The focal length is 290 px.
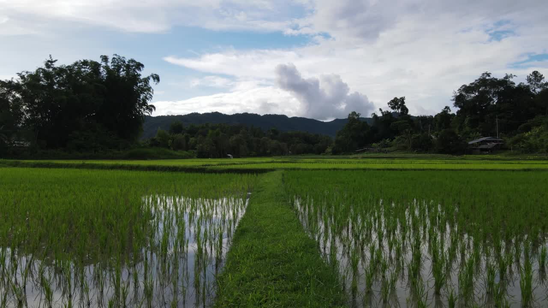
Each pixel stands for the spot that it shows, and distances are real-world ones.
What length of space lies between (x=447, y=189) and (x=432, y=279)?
4.79m

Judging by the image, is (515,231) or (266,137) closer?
(515,231)

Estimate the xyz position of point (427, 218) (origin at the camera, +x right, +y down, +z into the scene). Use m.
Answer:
(2.48, 1.05, 4.66)

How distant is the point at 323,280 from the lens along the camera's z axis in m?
2.40

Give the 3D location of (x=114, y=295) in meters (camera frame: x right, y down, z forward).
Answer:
(-1.27, 1.13, 2.30)

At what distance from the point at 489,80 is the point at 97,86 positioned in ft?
193

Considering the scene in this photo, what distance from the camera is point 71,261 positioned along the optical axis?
119 inches

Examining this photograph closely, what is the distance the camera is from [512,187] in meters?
6.79

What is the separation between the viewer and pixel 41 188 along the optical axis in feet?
22.4

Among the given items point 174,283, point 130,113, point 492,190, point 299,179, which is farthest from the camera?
point 130,113

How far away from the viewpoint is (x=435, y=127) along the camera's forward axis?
51.8 meters

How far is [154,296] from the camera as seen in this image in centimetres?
243

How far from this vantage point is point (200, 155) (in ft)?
125

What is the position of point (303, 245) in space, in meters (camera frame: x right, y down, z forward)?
(0.33, 1.01, 3.16)

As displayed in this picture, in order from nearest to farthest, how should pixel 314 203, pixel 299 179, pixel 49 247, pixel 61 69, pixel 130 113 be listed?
pixel 49 247, pixel 314 203, pixel 299 179, pixel 61 69, pixel 130 113

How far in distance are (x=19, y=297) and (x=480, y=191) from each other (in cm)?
783

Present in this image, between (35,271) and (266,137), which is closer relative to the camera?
(35,271)

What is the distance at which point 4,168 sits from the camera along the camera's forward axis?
12.9 metres

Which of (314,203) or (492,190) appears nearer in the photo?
(314,203)

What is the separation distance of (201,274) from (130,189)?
5.00m

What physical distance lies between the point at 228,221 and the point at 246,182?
4214 millimetres

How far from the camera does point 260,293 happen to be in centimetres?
224

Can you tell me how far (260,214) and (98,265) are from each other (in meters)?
2.31
